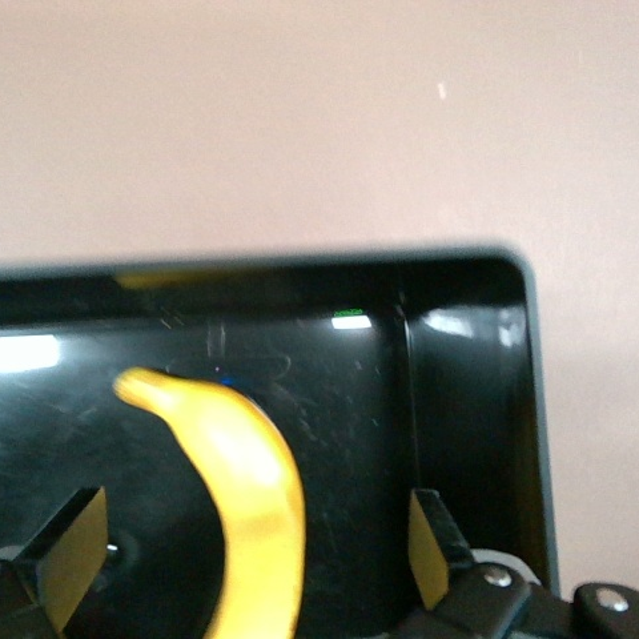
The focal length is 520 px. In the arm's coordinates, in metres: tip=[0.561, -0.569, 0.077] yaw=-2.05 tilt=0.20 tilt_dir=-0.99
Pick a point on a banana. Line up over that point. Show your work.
Banana: pixel (240, 498)
Going straight down, the gripper lands at: (255, 500)
Gap right in the image ≈ -0.006 m
Gap up in the image ≈ 0.000 m
Image right, in the arm's axes = (cos(yaw), sin(yaw)) = (cos(-2.05), sin(-2.05)) = (-0.461, -0.887)
Image up, in the arm's axes = (-sin(yaw), cos(yaw)) = (0.887, -0.461)
Move = gap right × image right + gap up × image up = -0.006 × (-0.461, -0.887) + 0.000 × (0.887, -0.461) = (0.003, 0.005) m
New position = tip + move = (0.561, -0.569) + (0.003, 0.005) = (0.564, -0.564) m
Distance to move = √(0.003² + 0.005²) = 0.006 m
Lined up already (within 0.02 m)? 0.006 < 0.02, so yes
